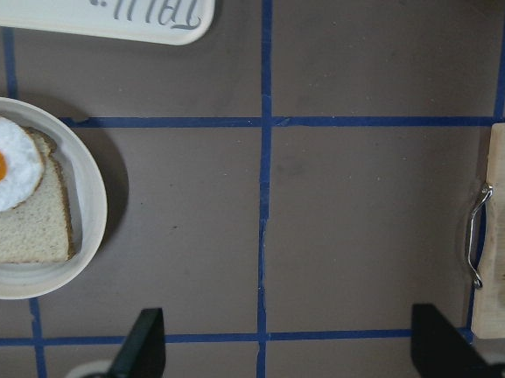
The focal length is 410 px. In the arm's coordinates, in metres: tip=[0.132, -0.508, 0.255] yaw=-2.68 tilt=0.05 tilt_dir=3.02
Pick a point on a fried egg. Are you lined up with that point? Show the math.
Fried egg: at (9, 168)
Where the gripper would land: (256, 189)
Offset right in the image ~ -0.229 m
Offset up in the image ~ 0.033 m
Image right, in the arm's axes = (cos(yaw), sin(yaw)) = (cos(-2.68), sin(-2.68)) = (-0.895, -0.445)
Image up, in the arm's axes = (-sin(yaw), cos(yaw)) = (0.445, -0.895)
Move = offset right * image right + offset up * image up = -0.229 * (-0.895, -0.445) + 0.033 * (0.445, -0.895) = (0.220, 0.072) m
Target = tip + move = (0.132, -0.508) + (0.220, 0.072) = (0.352, -0.436) m
Distance to move = sqrt(0.220**2 + 0.072**2) = 0.231 m
Lined up (within 0.02 m)? 0.231 >= 0.02, so no
